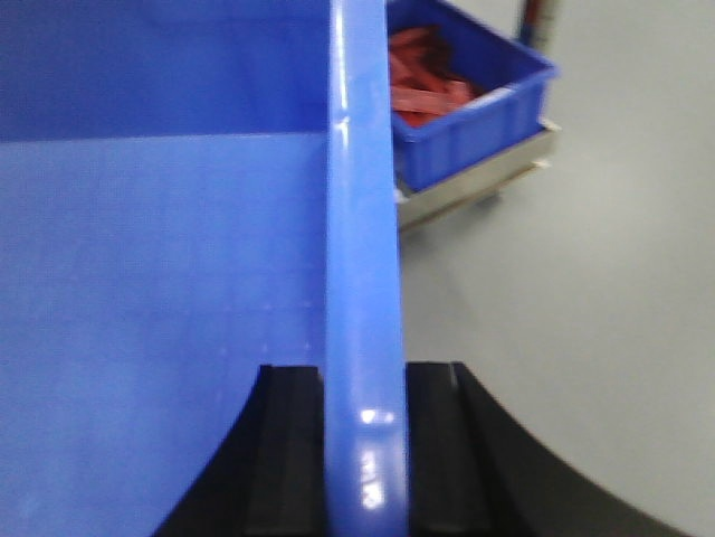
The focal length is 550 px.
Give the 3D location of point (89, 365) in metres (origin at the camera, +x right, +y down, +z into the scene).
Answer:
(-0.133, 0.057, 0.275)

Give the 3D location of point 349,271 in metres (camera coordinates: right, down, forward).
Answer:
(-0.001, 0.004, 0.100)

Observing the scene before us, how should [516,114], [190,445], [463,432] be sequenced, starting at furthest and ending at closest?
[516,114] → [190,445] → [463,432]

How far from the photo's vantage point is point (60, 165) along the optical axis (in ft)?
1.091

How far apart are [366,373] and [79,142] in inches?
11.67

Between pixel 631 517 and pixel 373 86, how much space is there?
110 millimetres

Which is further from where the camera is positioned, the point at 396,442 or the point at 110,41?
the point at 110,41

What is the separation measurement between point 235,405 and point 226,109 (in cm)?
16.5

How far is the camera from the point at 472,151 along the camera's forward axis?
60.63 inches

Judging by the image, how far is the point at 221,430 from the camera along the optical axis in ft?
1.022

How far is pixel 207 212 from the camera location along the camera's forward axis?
311mm

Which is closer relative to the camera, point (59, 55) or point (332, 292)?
point (332, 292)

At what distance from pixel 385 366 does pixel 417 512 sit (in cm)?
3.2

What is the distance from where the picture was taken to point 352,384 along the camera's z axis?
0.349 feet

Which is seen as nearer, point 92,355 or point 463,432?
point 463,432

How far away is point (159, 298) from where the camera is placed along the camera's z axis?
0.950 ft

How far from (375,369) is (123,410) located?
0.199 metres

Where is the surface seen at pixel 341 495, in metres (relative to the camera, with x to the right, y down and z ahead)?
(-0.003, 0.040, 0.091)

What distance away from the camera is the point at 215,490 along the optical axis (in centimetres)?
7.9

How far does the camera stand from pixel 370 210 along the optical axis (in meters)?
0.107

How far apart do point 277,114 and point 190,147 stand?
0.057 meters

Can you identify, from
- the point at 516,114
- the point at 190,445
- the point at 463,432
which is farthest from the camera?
the point at 516,114

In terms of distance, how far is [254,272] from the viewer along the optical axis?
29.8 cm
